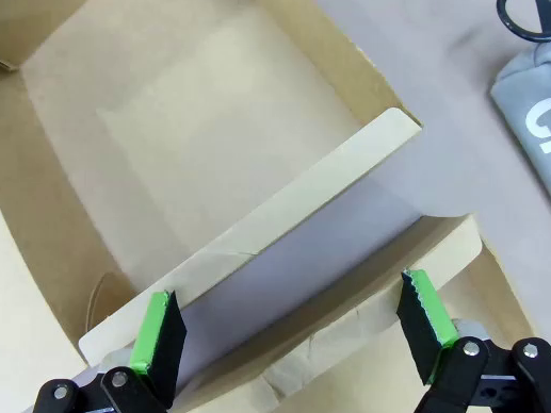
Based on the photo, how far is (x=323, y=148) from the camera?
0.796 feet

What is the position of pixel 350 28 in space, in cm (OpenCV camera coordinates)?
(5.2, -12.2, 24.3)

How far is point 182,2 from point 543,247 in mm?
315

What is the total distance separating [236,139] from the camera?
0.813ft

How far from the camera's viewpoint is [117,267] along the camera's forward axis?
253 mm

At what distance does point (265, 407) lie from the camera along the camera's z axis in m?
0.149

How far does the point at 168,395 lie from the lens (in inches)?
4.28

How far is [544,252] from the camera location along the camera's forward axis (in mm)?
227

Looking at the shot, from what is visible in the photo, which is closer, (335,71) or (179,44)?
(335,71)

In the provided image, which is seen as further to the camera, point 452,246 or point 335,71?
point 335,71

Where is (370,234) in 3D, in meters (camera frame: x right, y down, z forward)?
(0.060, 0.018, 0.240)

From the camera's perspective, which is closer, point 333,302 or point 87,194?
point 333,302

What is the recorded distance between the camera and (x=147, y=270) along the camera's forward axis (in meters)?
0.254

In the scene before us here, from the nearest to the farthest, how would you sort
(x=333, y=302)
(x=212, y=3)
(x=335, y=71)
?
1. (x=333, y=302)
2. (x=335, y=71)
3. (x=212, y=3)

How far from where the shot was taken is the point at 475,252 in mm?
151

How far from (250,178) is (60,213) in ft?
0.424

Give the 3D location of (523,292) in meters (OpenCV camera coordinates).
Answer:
(0.175, 0.062, 0.229)

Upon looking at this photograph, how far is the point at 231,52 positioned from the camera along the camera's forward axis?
24.8cm

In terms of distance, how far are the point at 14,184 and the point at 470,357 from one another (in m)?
0.238

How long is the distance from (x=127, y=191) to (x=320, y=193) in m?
0.157

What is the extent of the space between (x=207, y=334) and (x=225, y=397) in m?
0.101

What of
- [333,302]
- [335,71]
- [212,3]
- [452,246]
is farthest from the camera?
[212,3]

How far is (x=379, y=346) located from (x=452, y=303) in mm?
56
